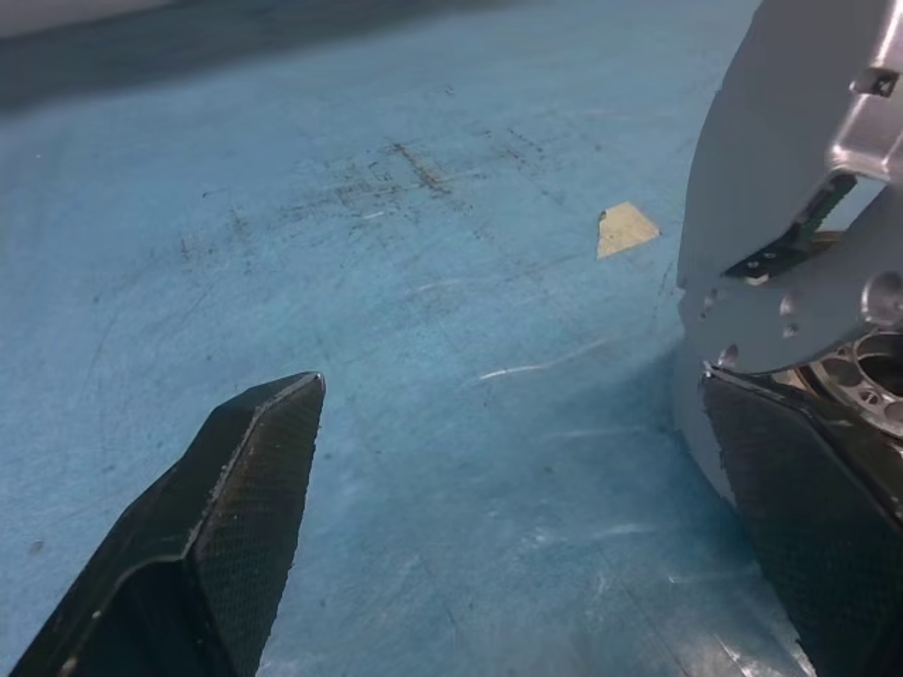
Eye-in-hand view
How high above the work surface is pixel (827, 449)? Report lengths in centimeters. Its height is 6.4 centimetres.
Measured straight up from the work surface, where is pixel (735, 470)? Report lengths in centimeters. It's 4.1 centimetres up.
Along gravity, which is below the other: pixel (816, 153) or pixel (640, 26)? It's pixel (640, 26).
